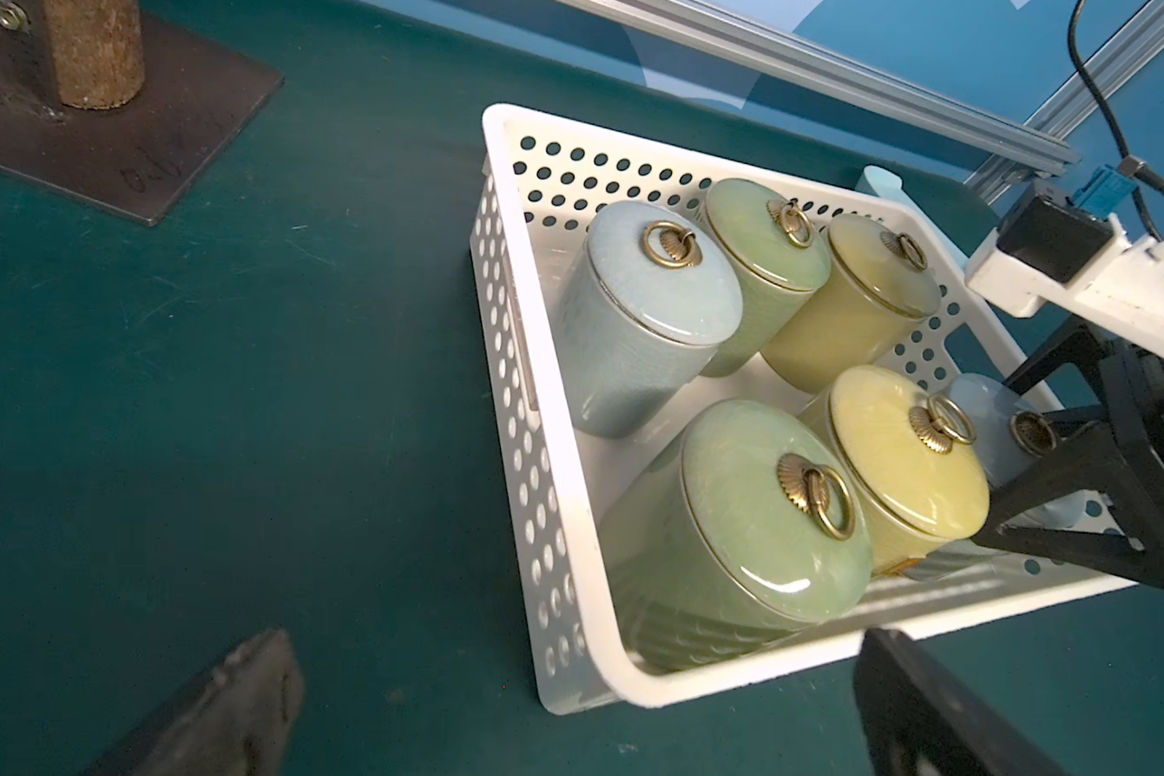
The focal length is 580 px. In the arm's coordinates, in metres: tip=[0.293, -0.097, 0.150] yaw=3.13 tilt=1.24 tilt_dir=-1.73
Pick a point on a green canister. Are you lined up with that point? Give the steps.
Green canister: pixel (738, 554)
Where the gripper would land, going straight down: (415, 759)
Error right in the image ≈ 0.077 m
Error up in the image ≈ 0.043 m
Image right, in the arm's axes = (cos(yaw), sin(yaw)) = (cos(3.13), sin(3.13)) = (-1.000, 0.012)
Image up, in the arm's axes = (-sin(yaw), cos(yaw)) = (-0.012, -1.000)
Move = error right × image right + error up × image up = 0.077 × (-1.000, 0.012) + 0.043 × (-0.012, -1.000) = (-0.078, -0.042) m
New position = tip + move = (0.293, -0.097) + (-0.078, -0.042) = (0.215, -0.139) m
Distance to move = √((-0.078)² + (-0.042)²) = 0.089 m
Lined up (within 0.02 m)? 0.089 ≥ 0.02, so no
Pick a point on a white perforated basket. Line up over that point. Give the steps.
White perforated basket: pixel (564, 167)
Where the gripper would land, going straight down: (415, 759)
Error right in the image ≈ 0.025 m
Error up in the image ≈ 0.242 m
Image right, in the arm's axes = (cos(yaw), sin(yaw)) = (cos(3.13), sin(3.13)) = (-1.000, 0.012)
Image up, in the arm's axes = (-sin(yaw), cos(yaw)) = (-0.012, -1.000)
Move = error right × image right + error up × image up = 0.025 × (-1.000, 0.012) + 0.242 × (-0.012, -1.000) = (-0.028, -0.242) m
New position = tip + move = (0.293, -0.097) + (-0.028, -0.242) = (0.265, -0.339) m
Distance to move = √((-0.028)² + (-0.242)²) = 0.244 m
Lined up before the move (within 0.02 m)? 0.244 ≥ 0.02, so no
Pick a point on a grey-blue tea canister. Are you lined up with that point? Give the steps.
Grey-blue tea canister: pixel (645, 315)
Where the gripper would land, going straight down: (415, 759)
Error right in the image ≈ 0.053 m
Error up in the image ≈ 0.129 m
Image right, in the arm's axes = (cos(yaw), sin(yaw)) = (cos(3.13), sin(3.13)) = (-1.000, 0.012)
Image up, in the arm's axes = (-sin(yaw), cos(yaw)) = (-0.012, -1.000)
Move = error right × image right + error up × image up = 0.053 × (-1.000, 0.012) + 0.129 × (-0.012, -1.000) = (-0.055, -0.128) m
New position = tip + move = (0.293, -0.097) + (-0.055, -0.128) = (0.238, -0.225) m
Distance to move = √((-0.055)² + (-0.128)²) = 0.139 m
Lined up (within 0.02 m)? 0.139 ≥ 0.02, so no
